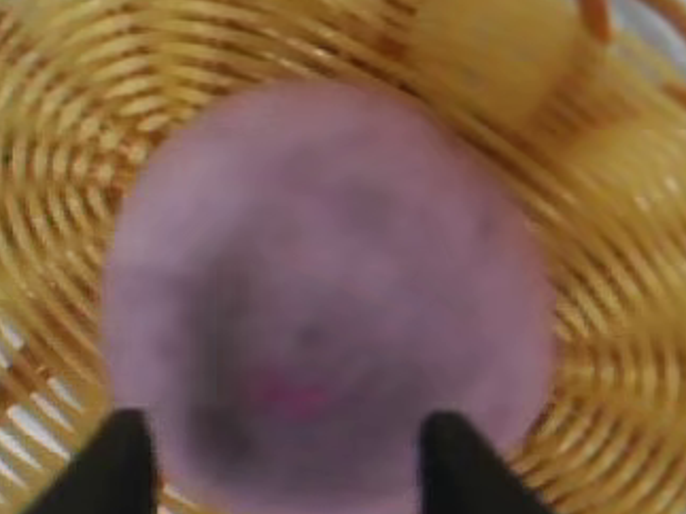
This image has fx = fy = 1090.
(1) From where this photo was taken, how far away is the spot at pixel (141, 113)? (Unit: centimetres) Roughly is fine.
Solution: Around 16 cm.
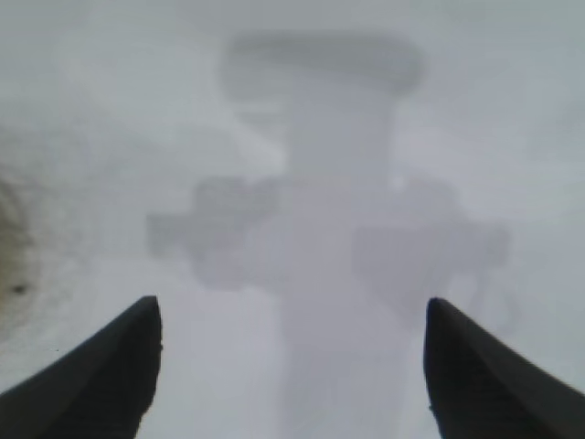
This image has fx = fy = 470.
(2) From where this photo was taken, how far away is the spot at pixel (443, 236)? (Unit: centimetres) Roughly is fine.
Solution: Around 21 cm.
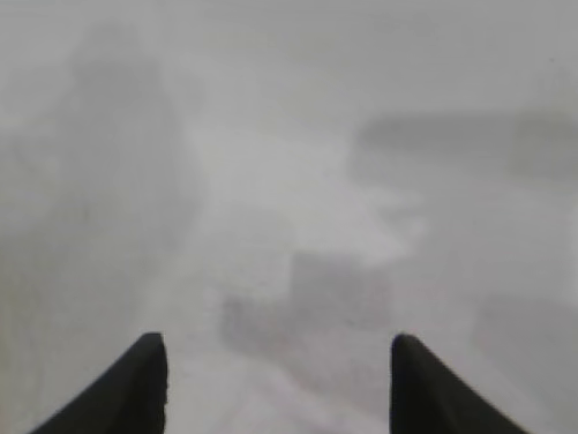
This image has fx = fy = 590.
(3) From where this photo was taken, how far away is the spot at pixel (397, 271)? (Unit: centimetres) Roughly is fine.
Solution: Around 21 cm.
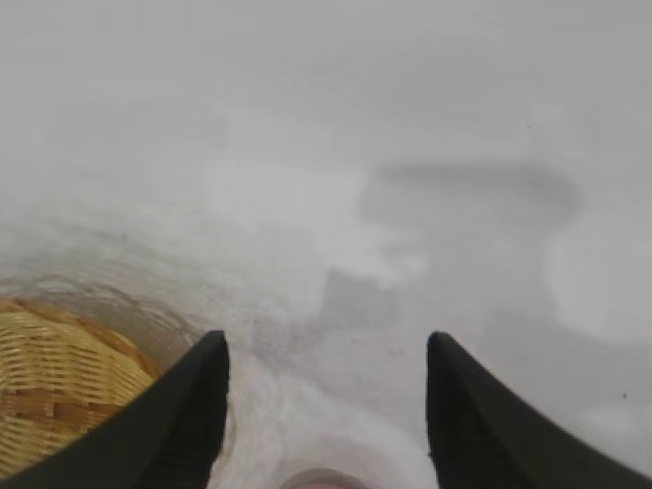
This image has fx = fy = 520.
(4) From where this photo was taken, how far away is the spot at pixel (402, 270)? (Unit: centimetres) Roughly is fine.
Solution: Around 22 cm.
